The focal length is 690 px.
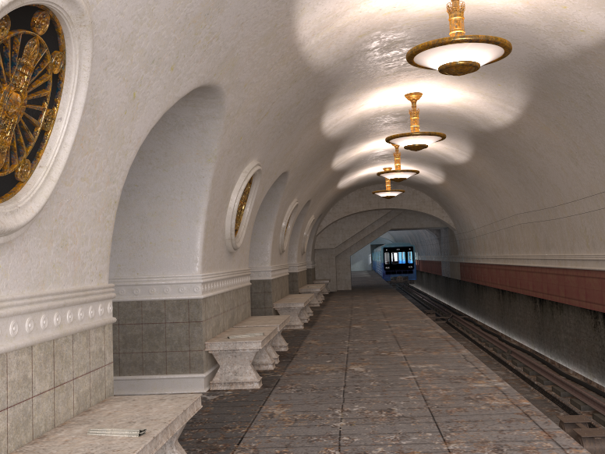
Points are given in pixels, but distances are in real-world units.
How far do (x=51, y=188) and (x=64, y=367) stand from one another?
1074 millimetres

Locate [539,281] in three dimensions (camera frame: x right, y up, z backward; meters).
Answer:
(5.13, -1.19, -14.83)

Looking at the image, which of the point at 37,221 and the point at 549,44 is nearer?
the point at 37,221

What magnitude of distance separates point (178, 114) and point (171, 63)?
1.85 meters

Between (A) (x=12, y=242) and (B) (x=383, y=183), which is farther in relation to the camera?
(B) (x=383, y=183)

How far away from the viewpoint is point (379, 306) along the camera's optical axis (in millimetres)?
18455

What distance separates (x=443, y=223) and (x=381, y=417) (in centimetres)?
2280

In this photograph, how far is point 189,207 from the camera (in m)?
7.33

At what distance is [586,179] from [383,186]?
15.2m

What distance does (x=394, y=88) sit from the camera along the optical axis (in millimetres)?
10858

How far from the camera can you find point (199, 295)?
24.1 ft

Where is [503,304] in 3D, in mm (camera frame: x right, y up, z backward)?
(5602, -2163, -19191)

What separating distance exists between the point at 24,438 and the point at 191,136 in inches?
154

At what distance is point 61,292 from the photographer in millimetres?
3864

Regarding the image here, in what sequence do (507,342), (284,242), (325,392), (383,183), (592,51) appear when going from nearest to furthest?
(325,392) < (592,51) < (284,242) < (507,342) < (383,183)

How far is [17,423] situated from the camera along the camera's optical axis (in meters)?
3.36

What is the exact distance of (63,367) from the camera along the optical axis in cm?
389

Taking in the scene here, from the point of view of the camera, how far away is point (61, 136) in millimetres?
3512

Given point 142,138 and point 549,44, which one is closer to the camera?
point 142,138

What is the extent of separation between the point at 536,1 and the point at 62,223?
537cm

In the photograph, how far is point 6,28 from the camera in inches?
112

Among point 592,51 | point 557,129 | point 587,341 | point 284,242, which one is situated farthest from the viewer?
point 284,242

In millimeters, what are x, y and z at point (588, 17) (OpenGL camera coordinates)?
(2905, 2128, -6885)
